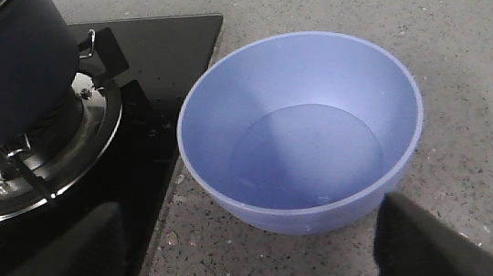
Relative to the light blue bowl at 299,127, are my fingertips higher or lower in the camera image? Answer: lower
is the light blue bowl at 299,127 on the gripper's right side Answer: yes
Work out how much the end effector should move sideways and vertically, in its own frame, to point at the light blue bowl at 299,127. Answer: 38 millimeters right and 60 millimeters down
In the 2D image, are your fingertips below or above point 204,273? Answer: above
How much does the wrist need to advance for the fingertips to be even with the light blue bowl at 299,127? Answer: approximately 209 millimeters
